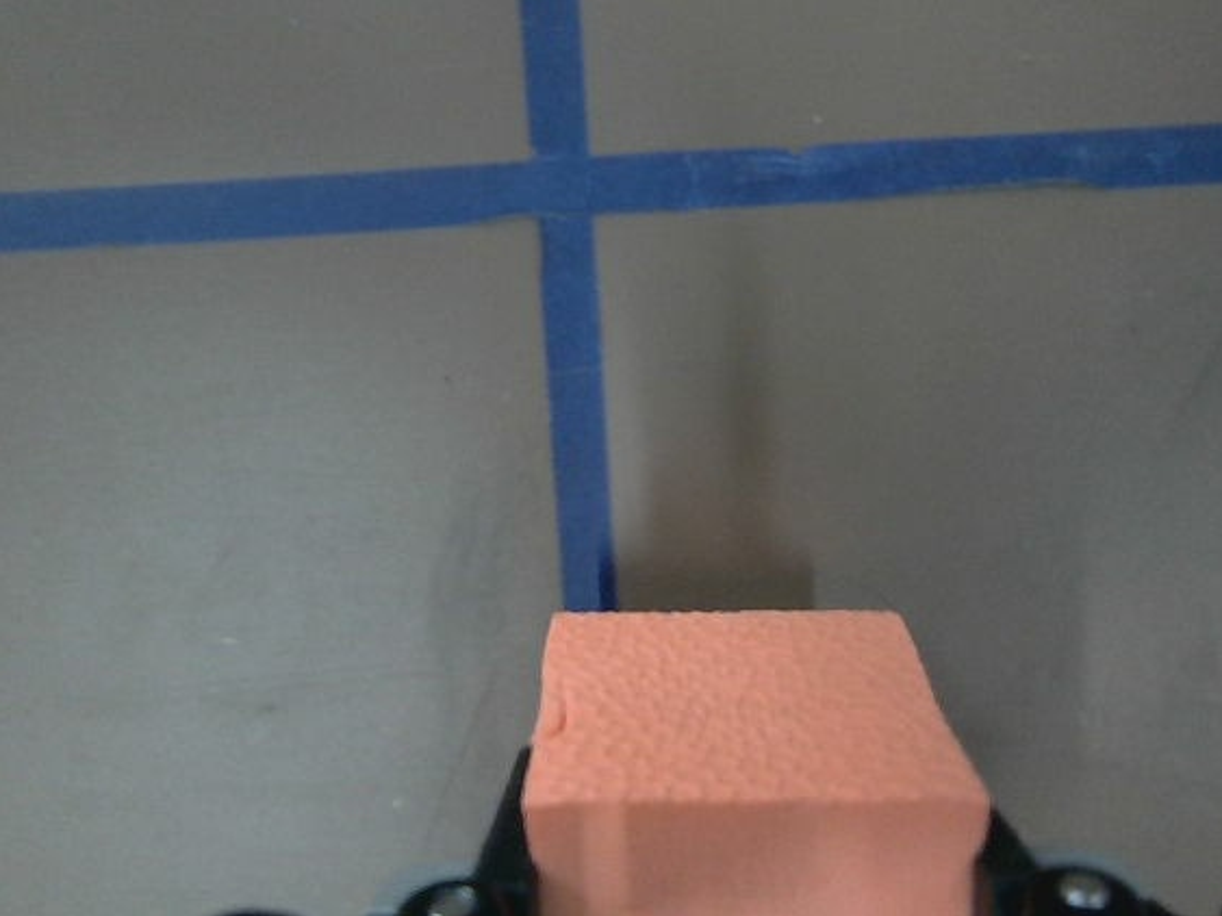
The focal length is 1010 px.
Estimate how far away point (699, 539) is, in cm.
18.5
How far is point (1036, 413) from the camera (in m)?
0.180
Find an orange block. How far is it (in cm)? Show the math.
Position in the image: (752, 784)
Edges: (526, 782), (979, 782)
Span in the image = 979 - 526 = 453 px
True span ≈ 5.8 cm
Distance = focal length * true span / span in the image = 1010 * 5.8 / 453 = 12.9 cm
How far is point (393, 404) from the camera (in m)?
0.181
